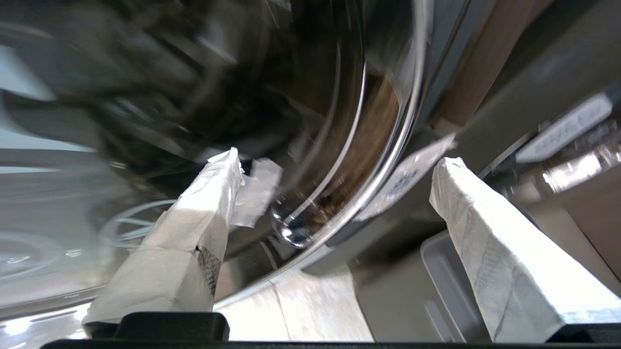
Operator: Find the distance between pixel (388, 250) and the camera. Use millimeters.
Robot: Approx. 685 mm
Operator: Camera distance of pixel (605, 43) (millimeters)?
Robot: Approx. 244 mm
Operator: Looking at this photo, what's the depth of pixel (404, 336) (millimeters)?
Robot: Approx. 631 mm
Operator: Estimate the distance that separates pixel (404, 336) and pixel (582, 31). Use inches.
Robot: Approx. 23 in
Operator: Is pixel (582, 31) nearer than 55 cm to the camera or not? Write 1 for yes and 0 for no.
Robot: 1
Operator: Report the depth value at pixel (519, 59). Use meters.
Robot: Approx. 0.27 m
